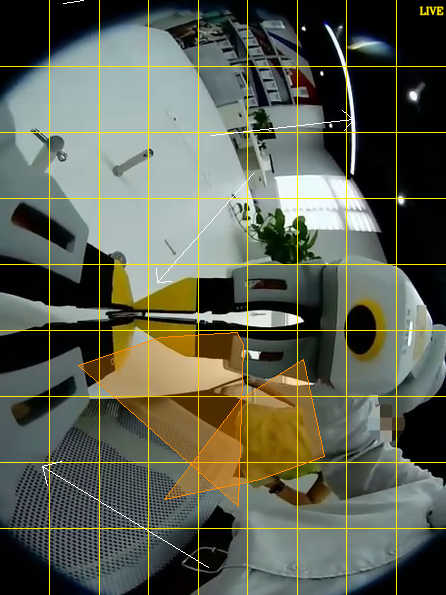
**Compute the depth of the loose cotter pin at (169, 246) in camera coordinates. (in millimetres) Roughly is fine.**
334

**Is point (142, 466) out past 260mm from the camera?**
No.

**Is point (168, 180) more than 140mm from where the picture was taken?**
Yes.

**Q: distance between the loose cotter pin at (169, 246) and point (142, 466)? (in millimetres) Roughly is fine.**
342

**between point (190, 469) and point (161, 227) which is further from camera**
point (161, 227)

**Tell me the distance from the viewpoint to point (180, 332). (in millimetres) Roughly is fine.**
118

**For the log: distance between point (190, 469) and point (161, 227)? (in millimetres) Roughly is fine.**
369

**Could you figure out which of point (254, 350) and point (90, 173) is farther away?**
point (90, 173)

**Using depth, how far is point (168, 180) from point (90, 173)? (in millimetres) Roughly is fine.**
191

